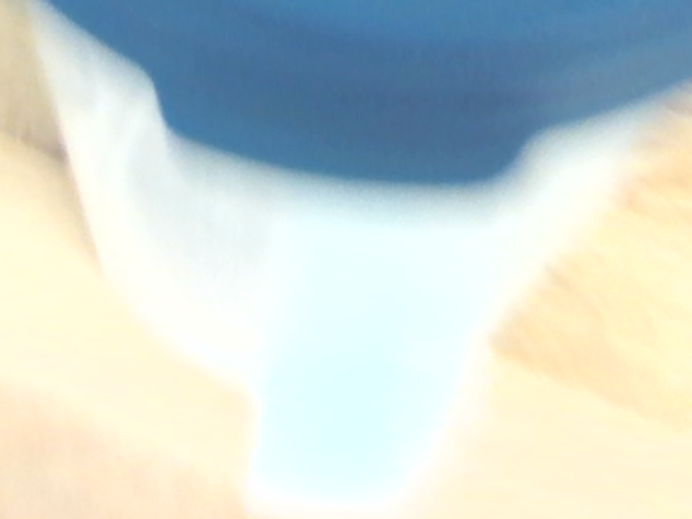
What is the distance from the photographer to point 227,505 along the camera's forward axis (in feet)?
1.182

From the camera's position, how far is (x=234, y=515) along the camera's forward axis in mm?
360

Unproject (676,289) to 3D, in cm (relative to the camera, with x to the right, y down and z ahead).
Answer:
(8.5, 0.7, 38.4)

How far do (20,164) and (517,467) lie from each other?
14.9 cm

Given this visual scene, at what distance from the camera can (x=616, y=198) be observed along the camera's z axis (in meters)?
0.389

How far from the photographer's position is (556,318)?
37.9cm

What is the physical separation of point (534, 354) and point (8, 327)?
0.134 m

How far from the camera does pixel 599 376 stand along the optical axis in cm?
37.6

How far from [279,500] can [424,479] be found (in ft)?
0.118

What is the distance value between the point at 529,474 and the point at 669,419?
3.8cm

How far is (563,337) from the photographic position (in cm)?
37.8

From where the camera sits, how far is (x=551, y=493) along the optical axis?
36.7 centimetres

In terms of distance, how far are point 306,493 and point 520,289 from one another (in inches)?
2.88

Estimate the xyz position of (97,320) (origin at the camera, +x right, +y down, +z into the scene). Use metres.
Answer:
(-0.063, 0.016, 0.370)

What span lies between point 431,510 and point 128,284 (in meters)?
0.093

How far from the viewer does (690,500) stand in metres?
0.370

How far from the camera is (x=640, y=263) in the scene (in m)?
0.385

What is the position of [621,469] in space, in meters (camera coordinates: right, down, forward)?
(0.068, 0.052, 0.370)
